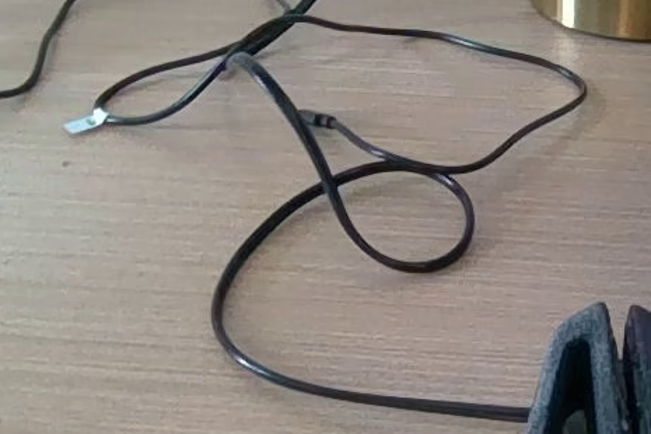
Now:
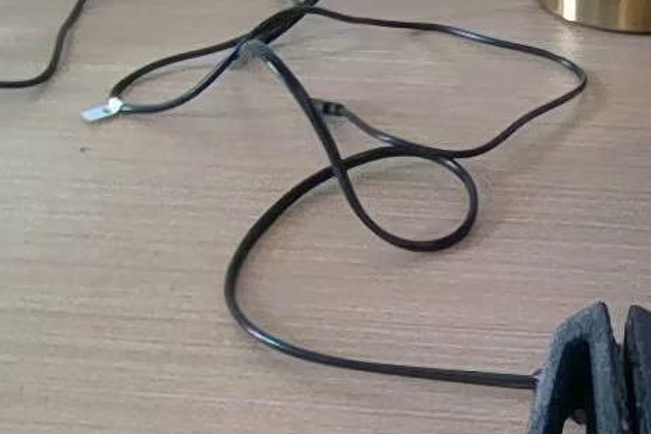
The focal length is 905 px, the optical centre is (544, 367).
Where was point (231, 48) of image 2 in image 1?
[220, 57]
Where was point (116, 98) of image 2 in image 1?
[101, 109]
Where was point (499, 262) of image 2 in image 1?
[495, 284]
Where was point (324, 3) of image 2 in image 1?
[315, 10]
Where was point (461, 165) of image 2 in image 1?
[456, 181]
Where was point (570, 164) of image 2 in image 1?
[569, 179]
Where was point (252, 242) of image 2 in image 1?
[240, 263]
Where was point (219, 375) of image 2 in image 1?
[204, 405]
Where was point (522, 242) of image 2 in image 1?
[520, 263]
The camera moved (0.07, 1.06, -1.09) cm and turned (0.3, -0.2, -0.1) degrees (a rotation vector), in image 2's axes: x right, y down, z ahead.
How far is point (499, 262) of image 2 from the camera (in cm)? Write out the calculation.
Same point in image 1: (495, 284)
Lens distortion: small
With the camera's turn undone = (495, 284) rotated by (-0.3, 0.2, 0.1) degrees = (498, 289)
Disparity in y = 289 - 262 = 27 px
Pixels from centre = 289 - 367 = -78 px
Depth = (focal length × move down - pixels from centre × move ahead) / disparity = (905 × 1.06 - (-78) × (-1.09)) / 27 = (959.3 - 85.02) / 27 = 874.28 / 27 = 32.4 cm
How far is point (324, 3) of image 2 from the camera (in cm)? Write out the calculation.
Same point in image 1: (315, 10)
Lens distortion: small
With the camera's turn undone = (315, 10) rotated by (-0.3, 0.2, 0.1) degrees = (319, 15)
Disparity in y = 15 - 3 = 12 px
Pixels from centre = 15 - 367 = -352 px
Depth = (focal length × move down - pixels from centre × move ahead) / disparity = (905 × 1.06 - (-352) × (-1.09)) / 12 = (959.3 - 383.68) / 12 = 575.62 / 12 = 48.0 cm
